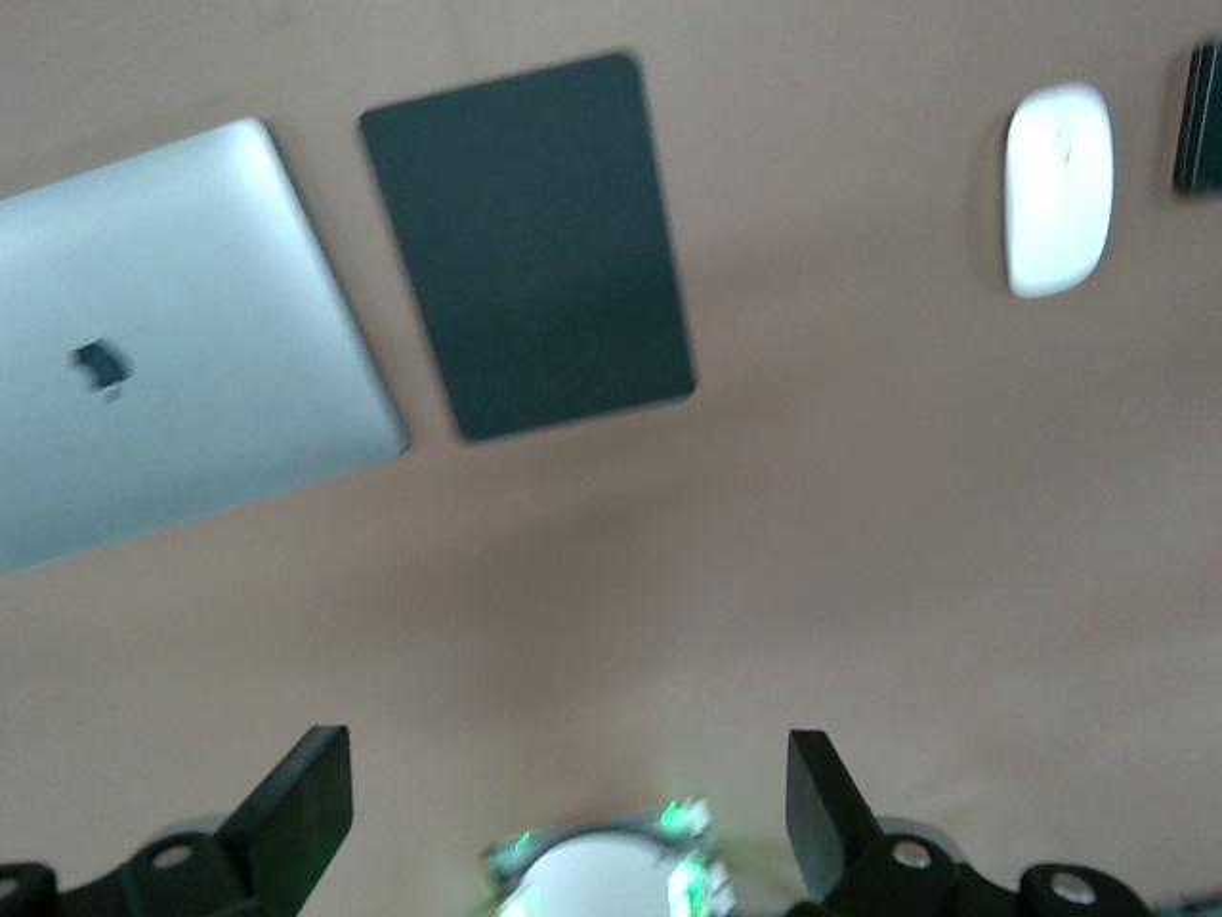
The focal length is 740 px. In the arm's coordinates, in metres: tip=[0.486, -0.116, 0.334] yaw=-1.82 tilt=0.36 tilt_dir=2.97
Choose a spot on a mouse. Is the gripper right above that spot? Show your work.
Mouse: at (1060, 186)
Where the gripper would land: (581, 335)
Error right in the image ≈ 0.285 m
Error up in the image ≈ 0.084 m
Image right, in the arm's axes = (cos(yaw), sin(yaw)) = (cos(-1.82), sin(-1.82)) = (-0.247, -0.969)
Image up, in the arm's axes = (-sin(yaw), cos(yaw)) = (0.969, -0.247)
Move = error right · image right + error up · image up = 0.285 · (-0.247, -0.969) + 0.084 · (0.969, -0.247) = (0.011, -0.297) m
Goal = tip + move = (0.486, -0.116) + (0.011, -0.297) = (0.497, -0.413) m
Distance to move = √(0.011² + (-0.297)²) = 0.297 m
Lined up (within 0.02 m)? 0.297 ≥ 0.02, so no
